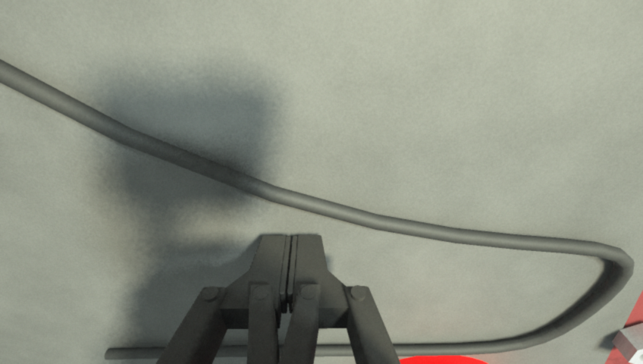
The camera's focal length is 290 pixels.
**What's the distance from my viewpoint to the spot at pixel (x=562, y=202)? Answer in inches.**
The camera depth at the spot at pixel (x=562, y=202) is 4.0 in.

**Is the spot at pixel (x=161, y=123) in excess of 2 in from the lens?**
Yes

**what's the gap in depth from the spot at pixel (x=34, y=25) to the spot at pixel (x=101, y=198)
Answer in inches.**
Measured from the camera, the spot at pixel (x=101, y=198) sits behind the spot at pixel (x=34, y=25) by 1.2 in.

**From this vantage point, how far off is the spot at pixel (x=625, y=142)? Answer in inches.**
The depth of the spot at pixel (x=625, y=142) is 3.5 in.

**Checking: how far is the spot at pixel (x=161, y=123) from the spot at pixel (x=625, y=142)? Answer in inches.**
The straight-line distance between the spot at pixel (x=161, y=123) and the spot at pixel (x=625, y=142) is 5.7 in.

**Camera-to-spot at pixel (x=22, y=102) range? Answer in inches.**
The depth of the spot at pixel (x=22, y=102) is 3.4 in.

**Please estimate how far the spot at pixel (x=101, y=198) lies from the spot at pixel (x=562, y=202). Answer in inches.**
The distance of the spot at pixel (x=101, y=198) from the spot at pixel (x=562, y=202) is about 6.5 in.

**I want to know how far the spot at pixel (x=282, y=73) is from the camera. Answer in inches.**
The spot at pixel (x=282, y=73) is at a depth of 3.2 in.

